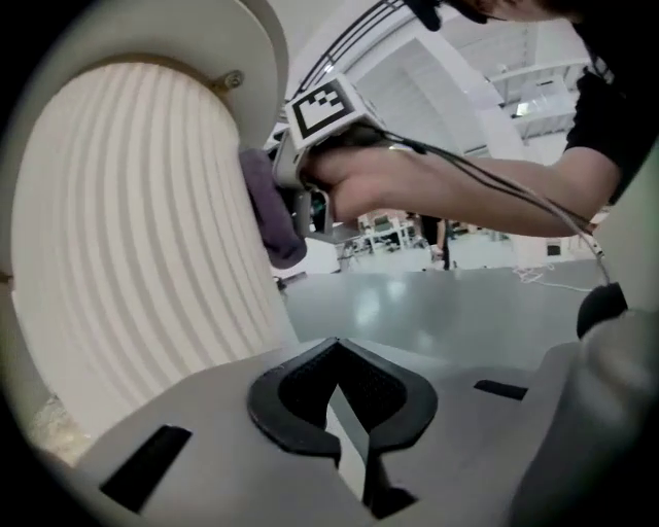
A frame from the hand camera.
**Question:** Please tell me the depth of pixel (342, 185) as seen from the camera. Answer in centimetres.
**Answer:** 13.9 cm

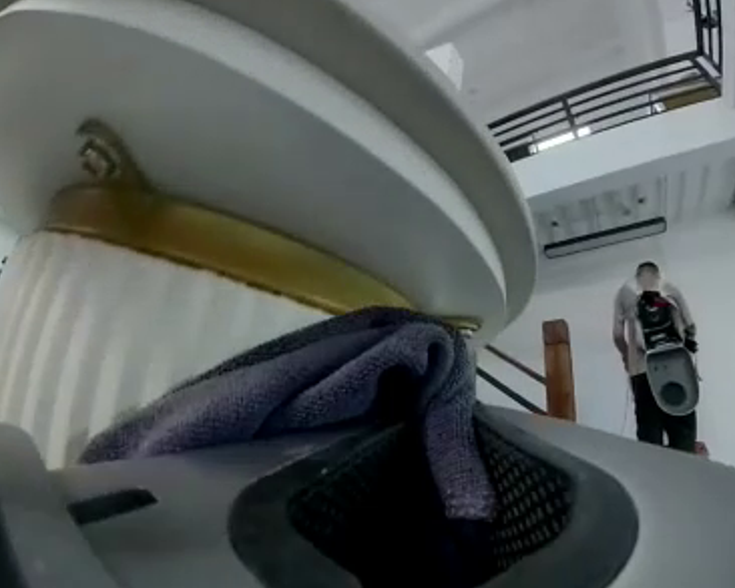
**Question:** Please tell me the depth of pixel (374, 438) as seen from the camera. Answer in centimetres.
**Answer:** 9.3 cm

